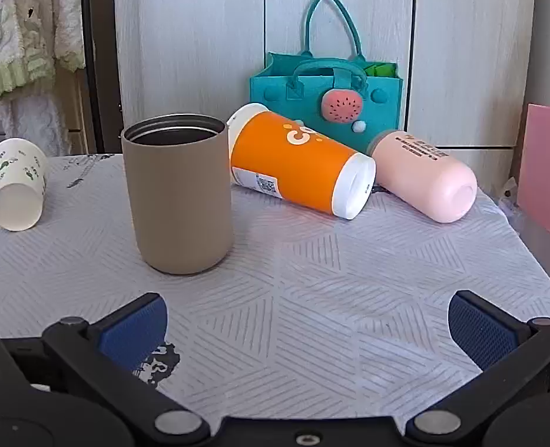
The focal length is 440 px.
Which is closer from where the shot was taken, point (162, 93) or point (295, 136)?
point (295, 136)

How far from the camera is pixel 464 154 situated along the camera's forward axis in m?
1.111

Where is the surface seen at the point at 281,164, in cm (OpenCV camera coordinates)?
(0.6, -5.3, 38.9)

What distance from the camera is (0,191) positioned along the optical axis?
0.342 metres

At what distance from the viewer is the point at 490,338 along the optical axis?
98mm

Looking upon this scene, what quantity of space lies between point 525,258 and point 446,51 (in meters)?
0.808

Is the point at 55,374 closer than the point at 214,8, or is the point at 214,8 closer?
the point at 55,374

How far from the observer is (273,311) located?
0.934 feet

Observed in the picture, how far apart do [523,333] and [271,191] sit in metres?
0.334

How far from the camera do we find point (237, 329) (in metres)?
0.271

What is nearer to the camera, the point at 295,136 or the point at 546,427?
the point at 546,427

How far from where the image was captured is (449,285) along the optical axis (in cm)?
30.6

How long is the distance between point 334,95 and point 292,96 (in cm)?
8.3

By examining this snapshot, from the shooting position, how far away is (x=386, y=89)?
0.800 meters

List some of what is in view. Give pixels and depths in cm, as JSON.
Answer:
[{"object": "orange cup", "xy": [301, 161], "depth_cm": 38.1}, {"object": "pink cup", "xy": [425, 175], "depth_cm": 37.6}]

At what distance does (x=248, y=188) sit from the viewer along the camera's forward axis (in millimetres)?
437

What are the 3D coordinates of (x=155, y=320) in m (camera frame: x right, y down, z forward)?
(-0.034, 0.027, 0.119)
